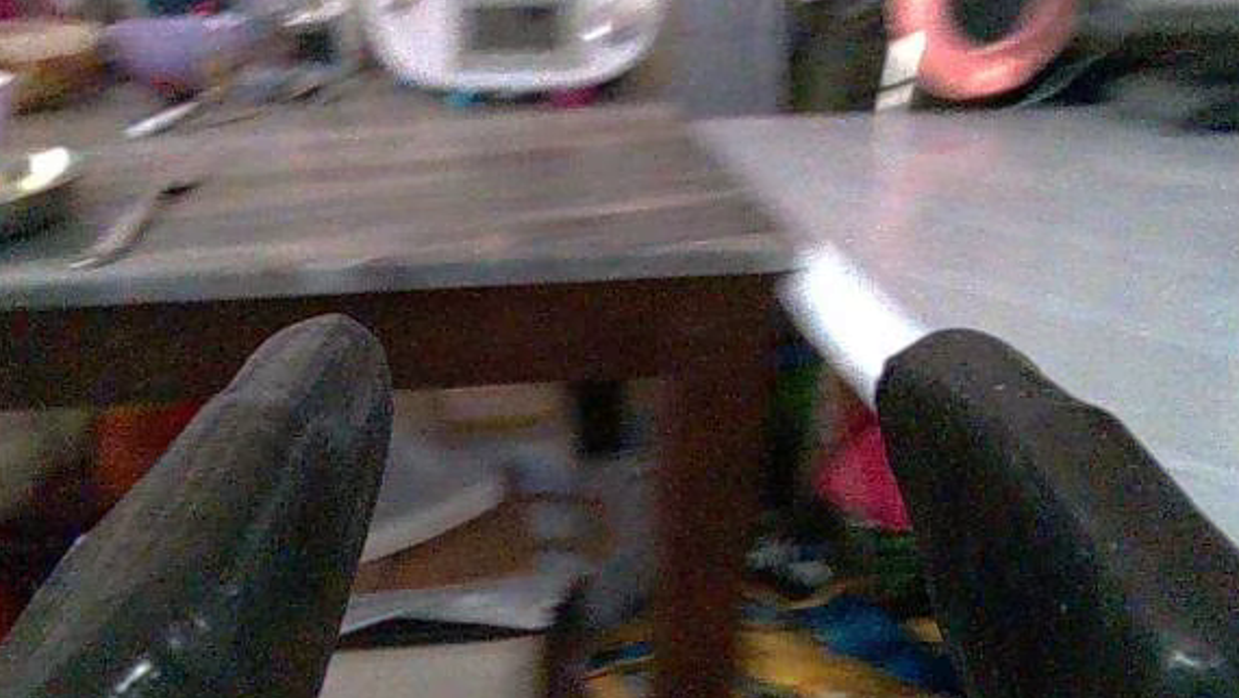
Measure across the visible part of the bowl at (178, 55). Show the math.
Physical span ~ 11.8 cm
Edge pixels: (117, 58), (245, 52)
Apparent span = sqrt((245 - 117)**2 + (58 - 52)**2) = 128 px
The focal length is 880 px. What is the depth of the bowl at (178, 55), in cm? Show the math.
Depth = focal length * physical span / apparent span = 880 * 11.8 / 128 = 81.1 cm
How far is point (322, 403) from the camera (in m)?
0.084
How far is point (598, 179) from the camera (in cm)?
54.9
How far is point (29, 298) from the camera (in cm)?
43.7
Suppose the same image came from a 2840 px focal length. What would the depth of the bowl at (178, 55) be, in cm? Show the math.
Depth = focal length * physical span / apparent span = 2840 * 11.8 / 128 = 261.8 cm
